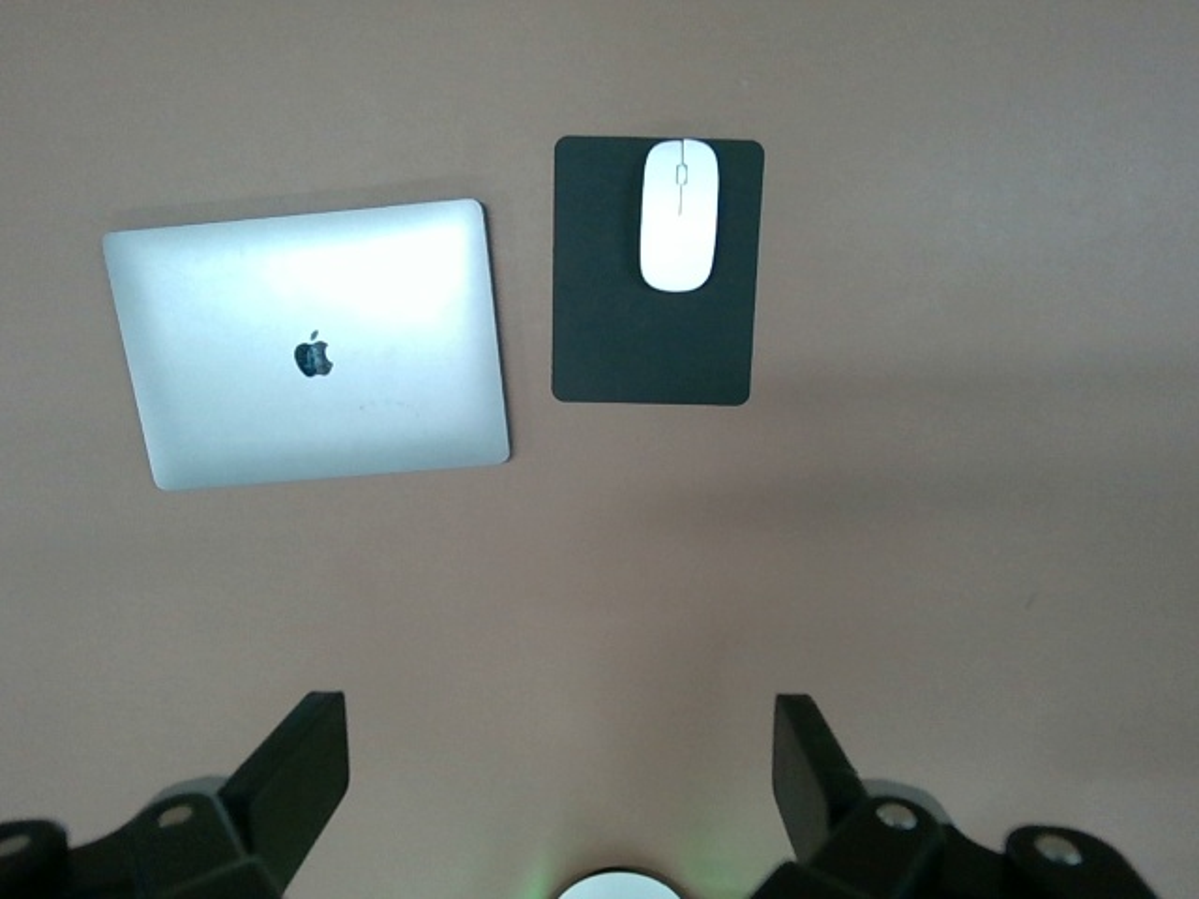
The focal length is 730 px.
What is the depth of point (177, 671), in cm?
66.1
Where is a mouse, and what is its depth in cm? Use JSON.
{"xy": [680, 188], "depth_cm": 55.3}
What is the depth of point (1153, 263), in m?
0.587
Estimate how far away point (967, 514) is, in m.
0.631
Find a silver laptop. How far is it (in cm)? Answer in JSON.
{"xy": [323, 345], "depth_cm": 59.0}
